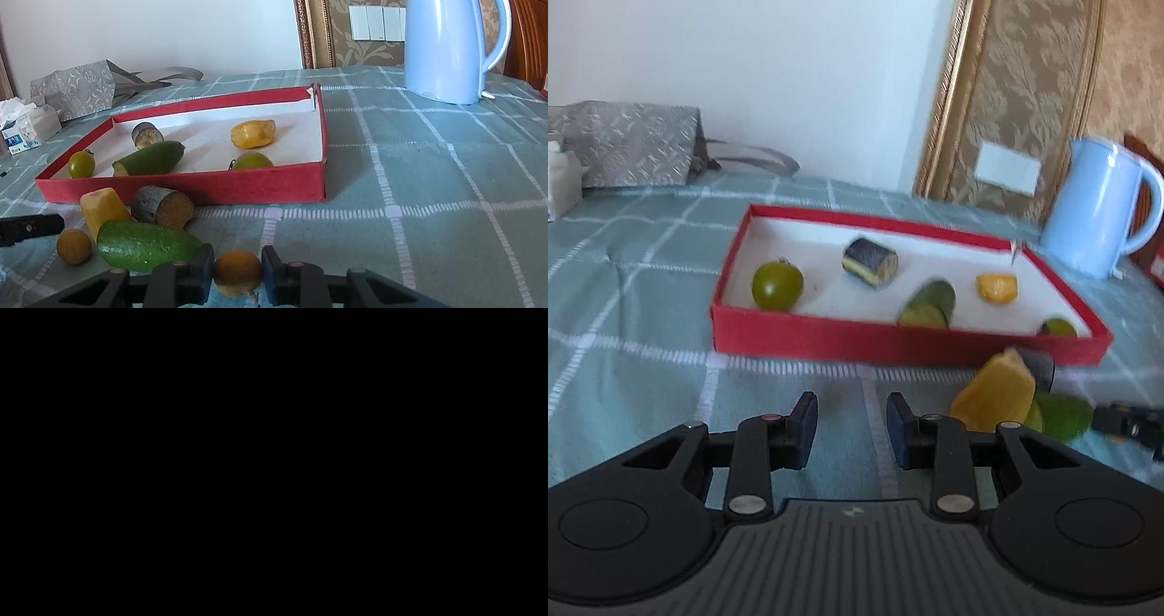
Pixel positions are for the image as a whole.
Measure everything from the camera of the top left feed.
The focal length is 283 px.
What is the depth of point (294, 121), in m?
0.328
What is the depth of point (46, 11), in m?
0.759
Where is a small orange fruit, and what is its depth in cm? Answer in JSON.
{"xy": [74, 246], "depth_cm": 18.6}
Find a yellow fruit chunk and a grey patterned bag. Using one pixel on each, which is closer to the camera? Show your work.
Yellow fruit chunk: at (253, 134), depth ≈ 28.0 cm
Grey patterned bag: at (75, 94), depth ≈ 58.1 cm
Comparison: 28.0 < 58.1
Answer: yellow fruit chunk
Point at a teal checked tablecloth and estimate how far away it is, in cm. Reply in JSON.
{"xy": [434, 189], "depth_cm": 19.1}
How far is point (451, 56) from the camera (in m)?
0.302
